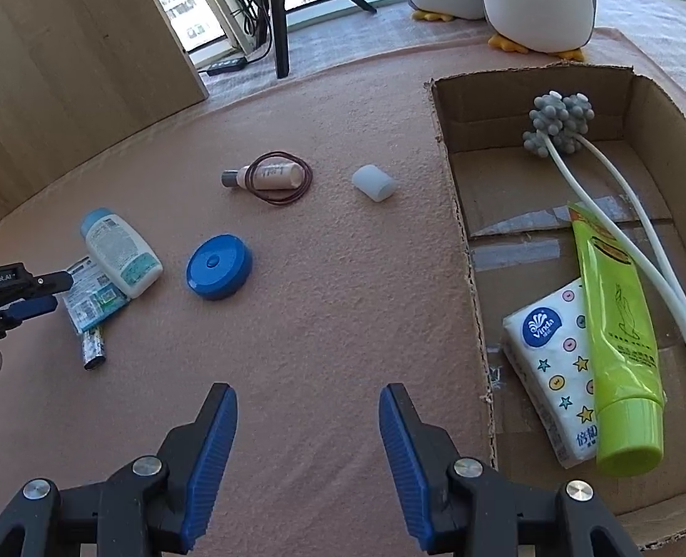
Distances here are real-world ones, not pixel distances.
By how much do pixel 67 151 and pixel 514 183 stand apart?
617 mm

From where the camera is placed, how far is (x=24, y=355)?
30.7cm

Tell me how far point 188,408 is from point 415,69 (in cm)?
36.4

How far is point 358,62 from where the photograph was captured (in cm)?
38.2

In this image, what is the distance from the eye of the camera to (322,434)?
0.637 ft

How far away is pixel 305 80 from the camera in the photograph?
1.284ft

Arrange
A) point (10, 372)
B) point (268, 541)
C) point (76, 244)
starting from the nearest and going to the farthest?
point (268, 541), point (10, 372), point (76, 244)

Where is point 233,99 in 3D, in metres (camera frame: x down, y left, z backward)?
(-0.221, 0.130, -0.425)

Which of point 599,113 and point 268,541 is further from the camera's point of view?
point 599,113

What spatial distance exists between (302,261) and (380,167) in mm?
95

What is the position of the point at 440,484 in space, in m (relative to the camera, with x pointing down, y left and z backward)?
(0.043, -0.022, -0.072)

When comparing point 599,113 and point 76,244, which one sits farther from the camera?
point 76,244

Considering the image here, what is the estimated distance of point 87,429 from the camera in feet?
0.771

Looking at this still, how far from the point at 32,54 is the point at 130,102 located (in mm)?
189

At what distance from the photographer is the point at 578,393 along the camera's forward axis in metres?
0.134

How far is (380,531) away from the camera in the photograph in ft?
0.521

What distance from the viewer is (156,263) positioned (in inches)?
11.14

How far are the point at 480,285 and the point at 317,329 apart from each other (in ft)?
0.323

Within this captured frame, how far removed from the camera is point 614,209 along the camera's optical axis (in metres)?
0.203

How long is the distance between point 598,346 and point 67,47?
2.062ft

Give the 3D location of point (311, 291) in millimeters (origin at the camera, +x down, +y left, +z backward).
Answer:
(8, 20, -243)

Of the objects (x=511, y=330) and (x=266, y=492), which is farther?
(x=266, y=492)

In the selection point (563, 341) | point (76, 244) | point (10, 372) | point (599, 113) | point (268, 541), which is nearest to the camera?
point (563, 341)
